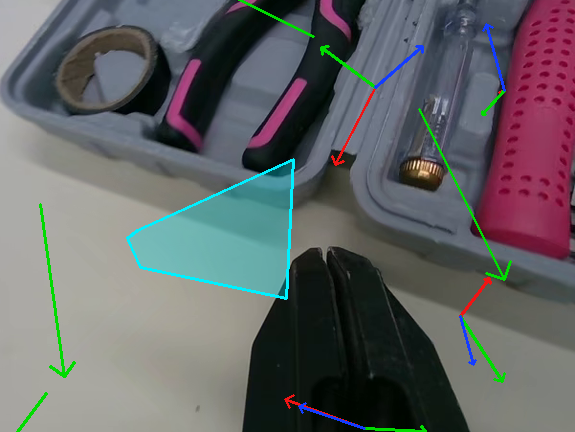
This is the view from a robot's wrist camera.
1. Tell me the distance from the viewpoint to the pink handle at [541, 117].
11.2 centimeters
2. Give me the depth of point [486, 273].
10.7 centimeters
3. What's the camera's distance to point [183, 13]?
15.6 centimeters
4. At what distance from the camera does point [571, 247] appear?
10.2 centimeters
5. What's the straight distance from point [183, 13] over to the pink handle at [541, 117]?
13.7 centimeters
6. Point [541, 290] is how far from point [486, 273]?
1.5 centimeters
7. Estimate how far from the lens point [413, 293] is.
11.5 centimeters
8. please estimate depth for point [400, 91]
12.1 centimeters
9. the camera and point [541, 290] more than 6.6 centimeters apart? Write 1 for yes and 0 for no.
1
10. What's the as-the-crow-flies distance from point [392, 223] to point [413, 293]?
2.7 centimeters
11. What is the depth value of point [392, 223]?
10.3 centimeters
